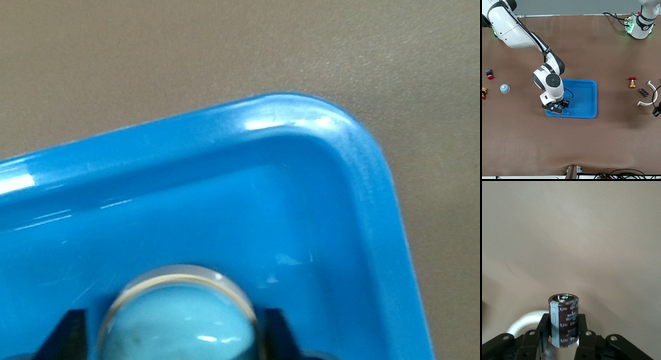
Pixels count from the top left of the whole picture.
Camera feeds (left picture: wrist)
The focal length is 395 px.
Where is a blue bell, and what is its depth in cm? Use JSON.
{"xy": [177, 345], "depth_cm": 12.4}
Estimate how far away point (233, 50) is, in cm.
15.9
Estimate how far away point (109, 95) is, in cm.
16.0
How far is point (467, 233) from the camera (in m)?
0.160
